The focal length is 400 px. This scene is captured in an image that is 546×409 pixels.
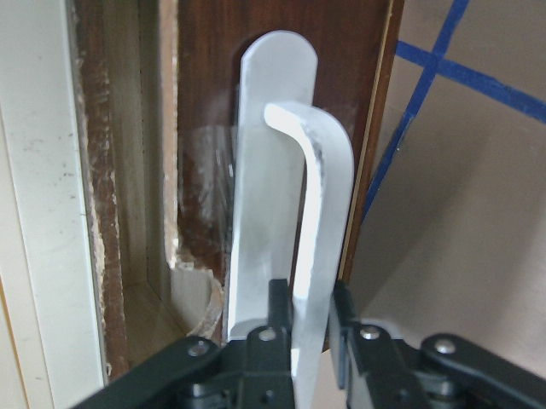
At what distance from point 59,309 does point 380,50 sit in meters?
0.19

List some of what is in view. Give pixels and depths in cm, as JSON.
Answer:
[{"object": "bar", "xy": [315, 213], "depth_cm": 12.0}]

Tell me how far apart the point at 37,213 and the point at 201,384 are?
0.12 meters

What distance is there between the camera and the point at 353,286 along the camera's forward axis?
353mm

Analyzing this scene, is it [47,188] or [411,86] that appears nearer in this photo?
[47,188]

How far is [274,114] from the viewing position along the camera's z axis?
12.5 centimetres

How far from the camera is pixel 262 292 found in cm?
15.9

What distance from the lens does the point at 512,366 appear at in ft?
0.31

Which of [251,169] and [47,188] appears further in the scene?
[47,188]

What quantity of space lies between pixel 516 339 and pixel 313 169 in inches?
8.44

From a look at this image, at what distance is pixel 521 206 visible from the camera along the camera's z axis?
0.23 meters

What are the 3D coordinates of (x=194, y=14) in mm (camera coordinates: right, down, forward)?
(-23, -51, 108)

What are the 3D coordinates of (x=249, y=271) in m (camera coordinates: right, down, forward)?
(-0.011, 0.026, 0.151)

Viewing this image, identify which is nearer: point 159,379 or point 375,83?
point 159,379

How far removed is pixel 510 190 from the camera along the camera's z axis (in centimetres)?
23.6

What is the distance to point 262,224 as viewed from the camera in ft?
0.48

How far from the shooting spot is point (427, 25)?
0.838 ft

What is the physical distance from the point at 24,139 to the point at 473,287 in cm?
26.8
